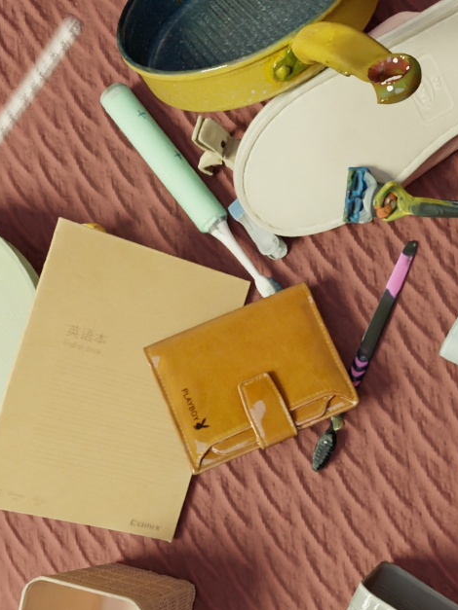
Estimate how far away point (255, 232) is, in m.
0.678
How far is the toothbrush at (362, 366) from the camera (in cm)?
67.0
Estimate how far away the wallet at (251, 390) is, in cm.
64.9
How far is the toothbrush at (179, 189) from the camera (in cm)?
70.1
